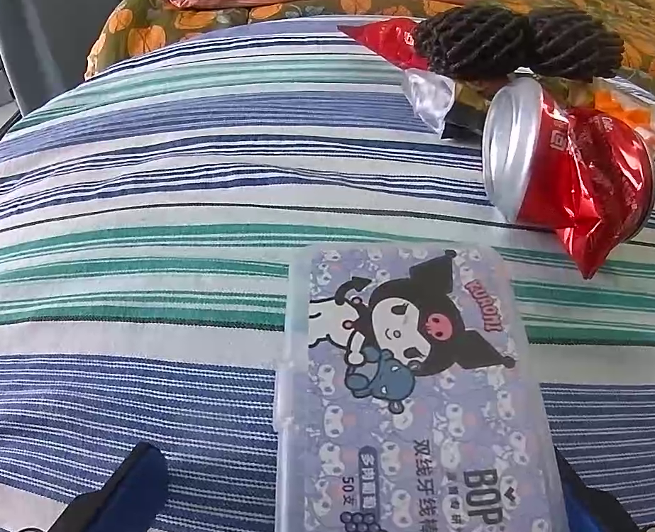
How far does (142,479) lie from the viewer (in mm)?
88

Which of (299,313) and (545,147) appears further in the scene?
(545,147)

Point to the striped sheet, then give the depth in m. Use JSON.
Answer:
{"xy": [64, 295], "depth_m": 0.151}

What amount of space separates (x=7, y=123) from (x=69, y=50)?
40.1cm

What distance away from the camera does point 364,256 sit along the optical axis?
0.113 metres

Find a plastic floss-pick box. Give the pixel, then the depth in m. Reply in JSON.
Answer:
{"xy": [411, 409], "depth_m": 0.084}

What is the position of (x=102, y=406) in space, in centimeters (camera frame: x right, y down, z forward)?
(-7.1, 4.1, 11.8)

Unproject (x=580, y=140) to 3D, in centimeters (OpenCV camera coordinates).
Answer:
(9.1, -4.9, 13.5)

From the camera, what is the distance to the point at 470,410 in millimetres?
83

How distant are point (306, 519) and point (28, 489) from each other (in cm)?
9.6

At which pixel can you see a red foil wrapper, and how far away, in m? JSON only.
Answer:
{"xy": [596, 190], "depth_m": 0.125}

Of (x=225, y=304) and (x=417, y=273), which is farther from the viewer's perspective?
(x=225, y=304)

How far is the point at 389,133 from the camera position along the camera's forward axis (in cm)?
22.1

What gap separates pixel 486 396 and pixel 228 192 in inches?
5.65

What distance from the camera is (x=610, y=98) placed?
20.7cm

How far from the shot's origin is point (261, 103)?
0.819 ft

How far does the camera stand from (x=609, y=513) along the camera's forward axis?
64mm

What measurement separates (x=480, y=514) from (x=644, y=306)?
0.414 ft

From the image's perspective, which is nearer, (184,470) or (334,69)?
(184,470)

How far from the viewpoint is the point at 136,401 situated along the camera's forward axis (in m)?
0.120
